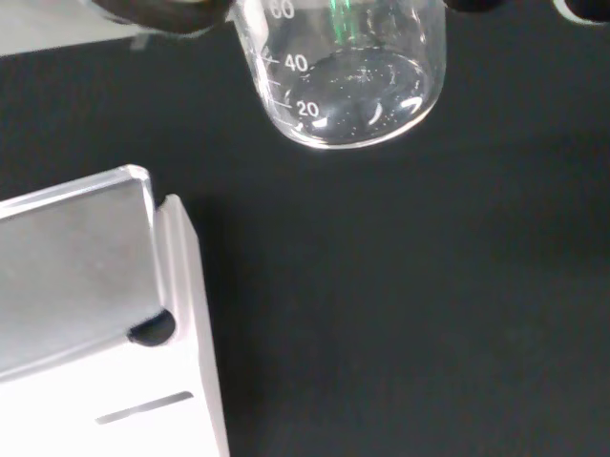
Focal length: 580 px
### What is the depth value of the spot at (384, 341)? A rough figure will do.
~40 cm

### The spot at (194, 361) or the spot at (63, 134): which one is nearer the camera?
the spot at (194, 361)

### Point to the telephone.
not in frame

